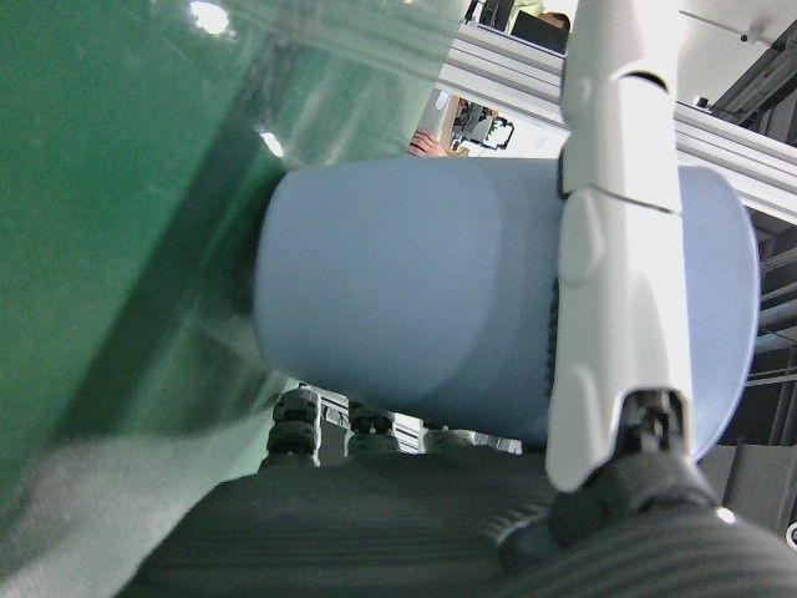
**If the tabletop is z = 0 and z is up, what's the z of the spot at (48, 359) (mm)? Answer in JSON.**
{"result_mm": 0}

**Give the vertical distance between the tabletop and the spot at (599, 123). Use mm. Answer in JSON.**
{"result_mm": 58}

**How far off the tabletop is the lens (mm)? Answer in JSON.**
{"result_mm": 49}

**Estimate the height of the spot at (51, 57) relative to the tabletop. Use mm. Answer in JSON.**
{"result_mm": 0}

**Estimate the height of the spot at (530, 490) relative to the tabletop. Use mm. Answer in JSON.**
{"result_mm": 72}

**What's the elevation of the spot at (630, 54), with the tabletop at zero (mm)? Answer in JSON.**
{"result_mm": 59}

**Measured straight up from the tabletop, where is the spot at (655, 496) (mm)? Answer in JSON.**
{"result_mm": 79}

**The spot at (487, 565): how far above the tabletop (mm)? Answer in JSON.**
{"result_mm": 66}

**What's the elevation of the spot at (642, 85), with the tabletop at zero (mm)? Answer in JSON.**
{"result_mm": 62}

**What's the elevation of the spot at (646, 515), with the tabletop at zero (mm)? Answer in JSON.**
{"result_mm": 79}

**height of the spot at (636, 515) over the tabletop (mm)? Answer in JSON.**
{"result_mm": 78}

